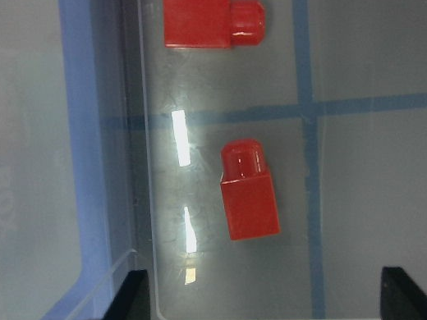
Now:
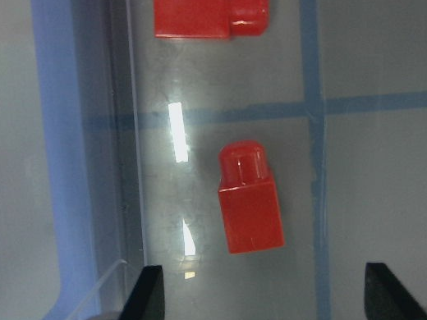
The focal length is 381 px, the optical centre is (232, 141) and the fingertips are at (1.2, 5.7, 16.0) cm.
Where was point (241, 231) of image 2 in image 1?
[241, 220]
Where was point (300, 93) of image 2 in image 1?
[295, 96]
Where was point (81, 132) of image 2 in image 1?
[99, 131]
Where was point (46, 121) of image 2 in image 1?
[71, 121]
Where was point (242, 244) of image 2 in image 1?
[242, 231]
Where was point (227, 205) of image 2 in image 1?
[228, 196]
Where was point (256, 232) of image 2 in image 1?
[255, 220]
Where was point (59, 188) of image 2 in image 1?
[81, 179]
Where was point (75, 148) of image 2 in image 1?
[94, 145]
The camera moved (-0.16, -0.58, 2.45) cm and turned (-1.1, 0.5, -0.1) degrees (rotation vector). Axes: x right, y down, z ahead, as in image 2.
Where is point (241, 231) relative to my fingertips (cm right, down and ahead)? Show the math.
In image 1: (241, 220)
Lens distortion: small
Without the rotation = (241, 220) rotated by (1.1, -0.5, 0.1) degrees = (238, 212)
Shift in y = 212 − 231 = -19 px
Pixels from centre = 212 − 141 = 71 px
Depth = (focal length × move down − pixels from centre × move ahead) / shift = (381 × (-0.58) − 71 × 2.45) / (-19) = (-220.98 − 173.95) / (-19) = -394.93 / (-19) = 20.8 cm
Right of the camera = (x − centre x) × depth / focal length = (241 − 232) × 20.8 / 381 = 0.5 cm
Down from the camera = (y − centre y) × depth / focal length = (231 − 141) × 20.8 / 381 = 4.9 cm
From the fingertips = (right, down, depth) − fingertips = (0.5, 4.9, 20.8) − (1.2, 5.7, 16.0) = (-0.7, -0.8, 4.8) cm
Between the fingers? no
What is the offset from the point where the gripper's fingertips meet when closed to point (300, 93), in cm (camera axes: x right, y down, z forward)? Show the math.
In image 1: (295, 96)
Lens distortion: small
Without the rotation = (295, 96) rotated by (1.1, -0.5, 0.1) degrees = (292, 89)
Shift in x = 292 − 300 = -8 px, too small to triangulate
Depth by eye ≈ 22.9 cm
Right of the camera = (x − centre x) × depth / focal length = (300 − 232) × 22.9 / 381 = 4.1 cm
Down from the camera = (y − centre y) × depth / focal length = (93 − 141) × 22.9 / 381 = -2.9 cm
From the fingertips = (right, down, depth) − fingertips = (4.1, -2.9, 22.9) − (1.2, 5.7, 16.0) = (2.9, -8.6, 6.9) cm
Between the fingers? no
